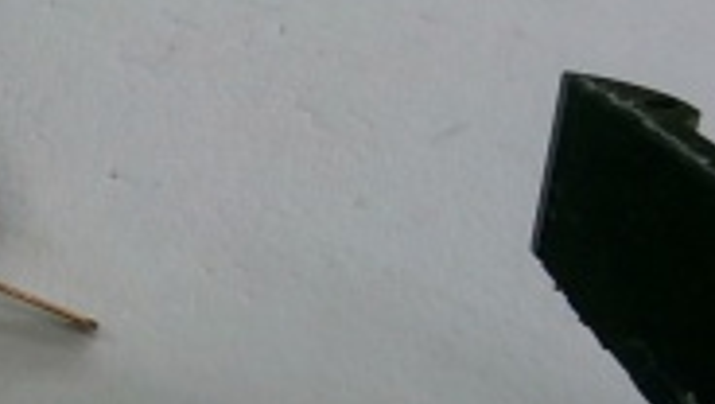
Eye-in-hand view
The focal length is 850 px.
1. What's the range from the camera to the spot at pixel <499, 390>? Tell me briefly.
About 0.161 meters.
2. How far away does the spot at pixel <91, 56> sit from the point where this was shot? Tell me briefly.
Depth: 0.201 meters.
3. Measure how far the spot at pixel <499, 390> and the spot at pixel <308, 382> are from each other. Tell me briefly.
roughly 0.034 meters
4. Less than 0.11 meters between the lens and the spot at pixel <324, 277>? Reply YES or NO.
NO.
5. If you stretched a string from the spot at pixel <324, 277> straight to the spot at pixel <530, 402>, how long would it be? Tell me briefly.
About 0.043 meters, straight-line.
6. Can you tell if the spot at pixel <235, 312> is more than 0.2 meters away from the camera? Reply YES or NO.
NO.
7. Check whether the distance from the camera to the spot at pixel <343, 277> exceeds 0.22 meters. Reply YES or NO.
NO.
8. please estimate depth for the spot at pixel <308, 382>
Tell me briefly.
About 0.155 meters.
